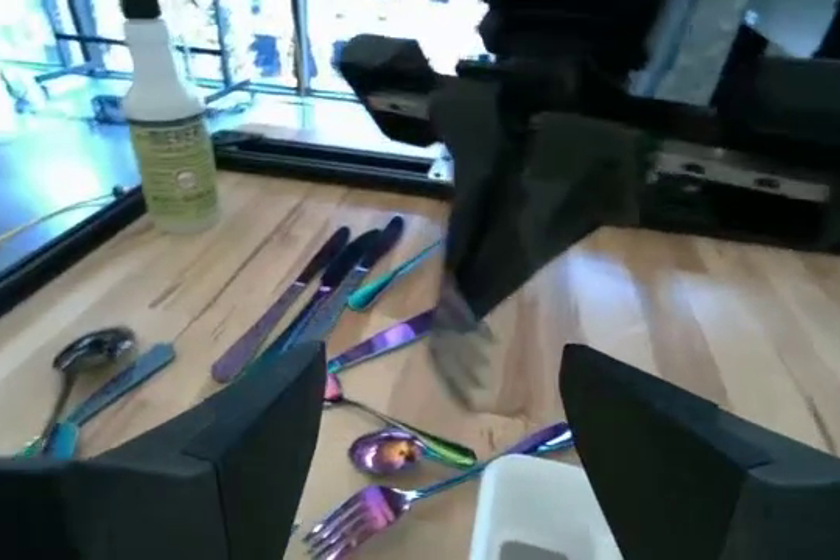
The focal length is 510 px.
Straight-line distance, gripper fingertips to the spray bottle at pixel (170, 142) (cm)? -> 41.9 cm.
